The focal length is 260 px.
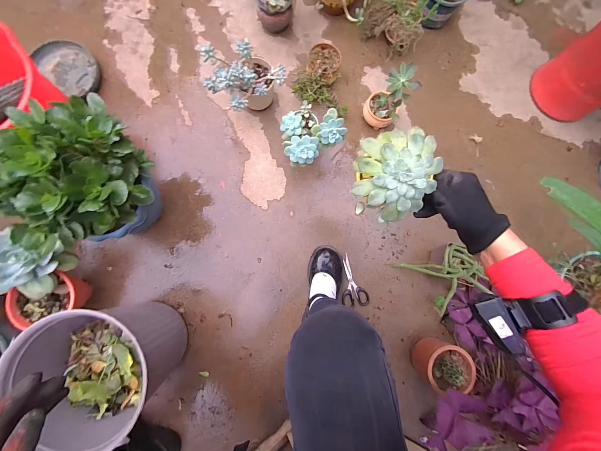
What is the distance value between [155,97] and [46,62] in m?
0.317

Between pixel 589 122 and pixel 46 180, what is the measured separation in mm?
1402

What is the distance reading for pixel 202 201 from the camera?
777 millimetres

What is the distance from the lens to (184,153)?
2.601 feet

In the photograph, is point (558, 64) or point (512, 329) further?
point (558, 64)

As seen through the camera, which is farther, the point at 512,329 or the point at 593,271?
the point at 593,271

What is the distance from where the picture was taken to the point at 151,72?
0.817 m

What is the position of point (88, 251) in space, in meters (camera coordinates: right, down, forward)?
(-0.598, 0.072, 0.732)

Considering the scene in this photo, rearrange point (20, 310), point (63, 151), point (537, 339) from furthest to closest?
1. point (20, 310)
2. point (63, 151)
3. point (537, 339)

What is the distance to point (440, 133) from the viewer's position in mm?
861

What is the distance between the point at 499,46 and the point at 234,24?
35.05 inches

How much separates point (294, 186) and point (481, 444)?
0.854 metres

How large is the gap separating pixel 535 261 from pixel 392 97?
510mm

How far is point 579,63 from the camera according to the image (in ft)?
2.352

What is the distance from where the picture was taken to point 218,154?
2.624 feet

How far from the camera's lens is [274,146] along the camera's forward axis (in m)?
0.813

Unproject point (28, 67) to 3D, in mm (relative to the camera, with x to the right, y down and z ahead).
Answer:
(-562, -326, 537)

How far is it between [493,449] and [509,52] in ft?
3.887

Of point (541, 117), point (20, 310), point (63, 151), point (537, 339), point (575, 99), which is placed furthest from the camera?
point (541, 117)

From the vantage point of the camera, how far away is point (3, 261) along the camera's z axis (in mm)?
537

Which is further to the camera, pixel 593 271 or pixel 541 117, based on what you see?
pixel 541 117

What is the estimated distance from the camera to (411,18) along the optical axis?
0.782m

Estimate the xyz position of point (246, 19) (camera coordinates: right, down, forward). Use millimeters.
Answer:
(-178, -679, 856)
